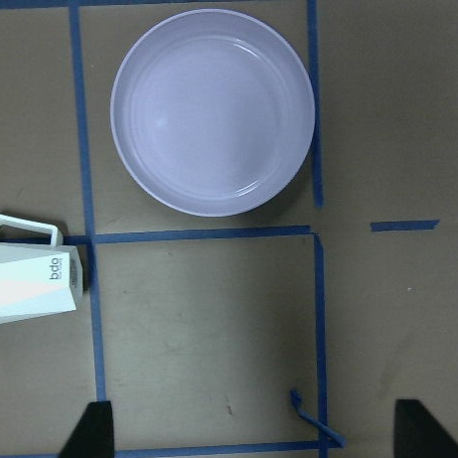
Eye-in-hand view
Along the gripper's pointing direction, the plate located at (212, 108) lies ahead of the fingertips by 327 mm.
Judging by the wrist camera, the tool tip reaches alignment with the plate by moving up.
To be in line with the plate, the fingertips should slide 21 mm left.
